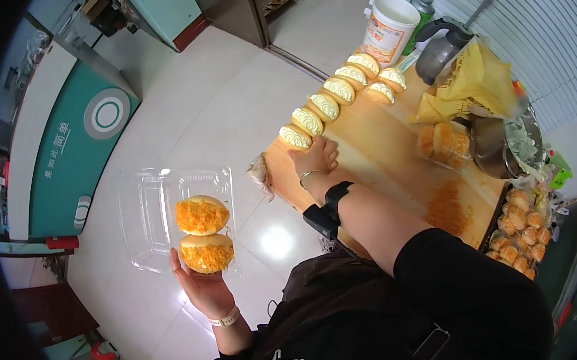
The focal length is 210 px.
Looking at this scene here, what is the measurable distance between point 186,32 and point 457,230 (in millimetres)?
2298

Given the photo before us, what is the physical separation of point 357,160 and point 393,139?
0.420ft

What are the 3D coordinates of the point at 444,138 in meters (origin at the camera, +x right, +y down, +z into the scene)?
(0.395, -0.101, 0.431)

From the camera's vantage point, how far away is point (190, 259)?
30.6 centimetres

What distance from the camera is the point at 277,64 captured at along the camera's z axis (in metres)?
1.378

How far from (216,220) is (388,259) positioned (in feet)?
0.839

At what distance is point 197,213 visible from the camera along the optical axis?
1.001 feet

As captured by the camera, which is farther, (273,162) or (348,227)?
(273,162)

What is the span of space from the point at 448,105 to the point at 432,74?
155 millimetres

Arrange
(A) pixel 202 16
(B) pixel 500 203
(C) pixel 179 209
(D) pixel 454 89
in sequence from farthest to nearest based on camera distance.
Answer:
(A) pixel 202 16
(B) pixel 500 203
(D) pixel 454 89
(C) pixel 179 209

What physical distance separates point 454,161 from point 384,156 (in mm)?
221

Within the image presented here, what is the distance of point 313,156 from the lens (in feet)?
1.601

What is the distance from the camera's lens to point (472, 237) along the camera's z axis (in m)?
0.475

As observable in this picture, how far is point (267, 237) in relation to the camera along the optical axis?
129.1 cm

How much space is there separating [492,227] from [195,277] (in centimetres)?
83.2

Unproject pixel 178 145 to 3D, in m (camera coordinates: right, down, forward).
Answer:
(-0.768, -0.228, 1.334)

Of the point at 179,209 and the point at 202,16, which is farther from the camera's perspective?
the point at 202,16

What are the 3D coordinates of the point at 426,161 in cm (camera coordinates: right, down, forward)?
(39.7, -4.8, 52.2)

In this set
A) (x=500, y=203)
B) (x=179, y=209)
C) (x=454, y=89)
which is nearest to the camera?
(x=179, y=209)

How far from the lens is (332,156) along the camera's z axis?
51.8 cm

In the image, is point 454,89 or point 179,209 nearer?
point 179,209

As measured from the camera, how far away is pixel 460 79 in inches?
12.26

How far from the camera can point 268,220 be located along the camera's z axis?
1306mm
